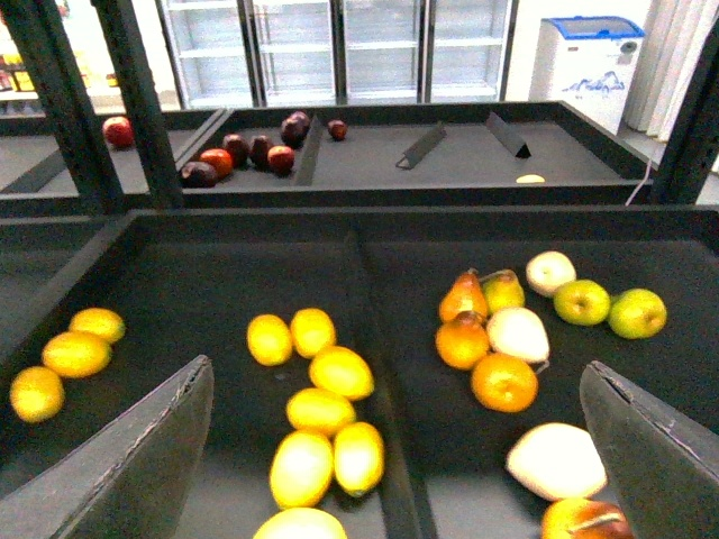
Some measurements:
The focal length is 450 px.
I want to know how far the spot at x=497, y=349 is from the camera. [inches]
around 25.5 in
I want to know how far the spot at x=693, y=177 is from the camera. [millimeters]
around 935 mm
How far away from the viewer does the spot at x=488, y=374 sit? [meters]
around 0.578 m
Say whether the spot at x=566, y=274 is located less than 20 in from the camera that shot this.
no
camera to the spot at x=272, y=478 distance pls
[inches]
around 18.7 in
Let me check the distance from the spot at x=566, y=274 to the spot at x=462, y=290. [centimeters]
around 20.0 cm
